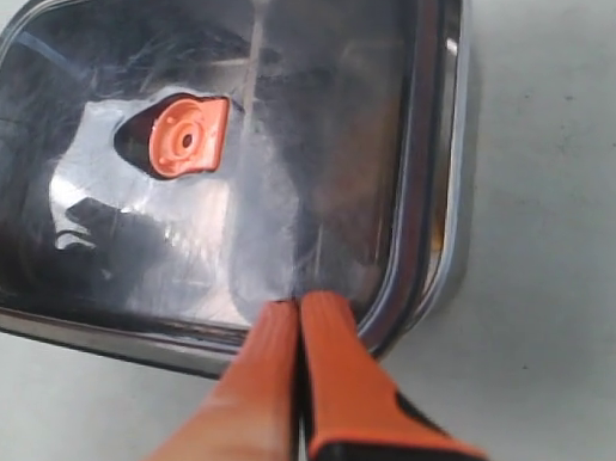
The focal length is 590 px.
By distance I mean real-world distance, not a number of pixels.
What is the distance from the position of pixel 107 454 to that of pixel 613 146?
0.874ft

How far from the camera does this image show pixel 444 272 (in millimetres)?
167

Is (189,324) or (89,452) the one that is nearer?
(189,324)

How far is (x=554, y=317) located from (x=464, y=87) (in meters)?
0.09

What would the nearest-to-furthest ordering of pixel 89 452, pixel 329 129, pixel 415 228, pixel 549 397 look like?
pixel 415 228
pixel 329 129
pixel 549 397
pixel 89 452

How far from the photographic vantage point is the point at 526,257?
0.22m

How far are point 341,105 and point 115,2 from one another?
5.06 inches

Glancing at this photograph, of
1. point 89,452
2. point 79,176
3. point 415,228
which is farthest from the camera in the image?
point 89,452

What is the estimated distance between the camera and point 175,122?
0.22 metres

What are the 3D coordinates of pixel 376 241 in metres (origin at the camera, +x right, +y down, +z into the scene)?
(0.020, 0.003, 0.172)

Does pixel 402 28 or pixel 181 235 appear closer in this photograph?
pixel 402 28

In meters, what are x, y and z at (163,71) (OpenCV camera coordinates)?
(-0.057, -0.063, 0.229)

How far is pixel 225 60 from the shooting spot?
0.21 meters

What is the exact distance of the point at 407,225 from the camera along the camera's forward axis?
0.17 metres

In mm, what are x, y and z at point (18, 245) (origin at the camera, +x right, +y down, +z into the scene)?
(-123, 6, 252)

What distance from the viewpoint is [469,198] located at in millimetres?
232

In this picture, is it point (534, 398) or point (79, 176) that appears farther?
point (79, 176)

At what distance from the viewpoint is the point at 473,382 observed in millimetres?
222

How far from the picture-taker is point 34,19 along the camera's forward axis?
10.84 inches

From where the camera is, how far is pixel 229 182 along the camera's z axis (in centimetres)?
20.2

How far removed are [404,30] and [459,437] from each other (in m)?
0.14

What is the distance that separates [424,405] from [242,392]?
16.0cm

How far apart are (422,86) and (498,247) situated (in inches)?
3.10
